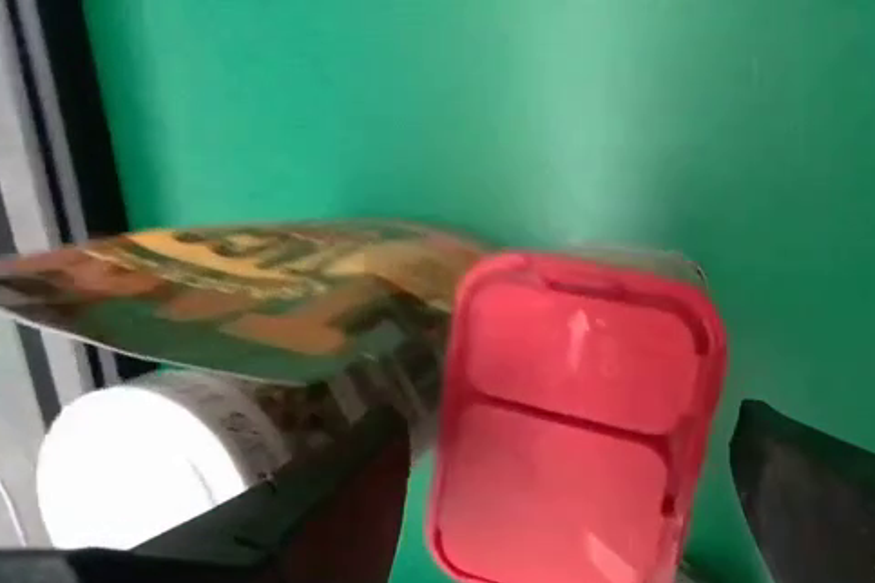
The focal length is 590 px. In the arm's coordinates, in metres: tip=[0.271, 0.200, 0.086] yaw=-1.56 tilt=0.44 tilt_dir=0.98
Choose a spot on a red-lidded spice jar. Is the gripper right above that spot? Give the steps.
Red-lidded spice jar: pixel (575, 435)
Spot straight below the gripper: (569, 433)
Offset right in the picture ≈ 0.003 m
Offset up in the picture ≈ 0.002 m
Picture right, in the arm's axes = (cos(yaw), sin(yaw)) = (cos(-1.56), sin(-1.56)) = (0.011, -1.000)
Picture up, in the arm's axes = (-sin(yaw), cos(yaw)) = (1.000, 0.011)
Move = offset right × picture right + offset up × picture up = 0.003 × (0.011, -1.000) + 0.002 × (1.000, 0.011) = (0.002, -0.003) m
New position = tip + move = (0.271, 0.200) + (0.002, -0.003) = (0.273, 0.197) m
Distance to move = √(0.002² + (-0.003)²) = 0.004 m
Lined up (within 0.02 m)? 0.004 < 0.02, so yes
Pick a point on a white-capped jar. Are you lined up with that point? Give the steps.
White-capped jar: pixel (145, 475)
Spot straight below the gripper: (569, 433)
Offset right in the picture ≈ -0.054 m
Offset up in the picture ≈ 0.000 m
Picture right, in the arm's axes = (cos(yaw), sin(yaw)) = (cos(-1.56), sin(-1.56)) = (0.011, -1.000)
Picture up, in the arm's axes = (-sin(yaw), cos(yaw)) = (1.000, 0.011)
Move = offset right × picture right + offset up × picture up = -0.054 × (0.011, -1.000) + 0.000 × (1.000, 0.011) = (-0.001, 0.054) m
New position = tip + move = (0.271, 0.200) + (-0.001, 0.054) = (0.270, 0.254) m
Distance to move = √((-0.001)² + 0.054²) = 0.054 m
Lined up (within 0.02 m)? 0.054 ≥ 0.02, so no
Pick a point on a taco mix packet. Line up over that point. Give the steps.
Taco mix packet: pixel (274, 297)
Spot straight below the gripper: (569, 433)
Offset right in the picture ≈ -0.039 m
Offset up in the picture ≈ 0.026 m
Picture right, in the arm's axes = (cos(yaw), sin(yaw)) = (cos(-1.56), sin(-1.56)) = (0.011, -1.000)
Picture up, in the arm's axes = (-sin(yaw), cos(yaw)) = (1.000, 0.011)
Move = offset right × picture right + offset up × picture up = -0.039 × (0.011, -1.000) + 0.026 × (1.000, 0.011) = (0.026, 0.039) m
New position = tip + move = (0.271, 0.200) + (0.026, 0.039) = (0.297, 0.239) m
Distance to move = √(0.026² + 0.039²) = 0.047 m
Lined up to begin with (within 0.02 m)? 0.047 ≥ 0.02, so no
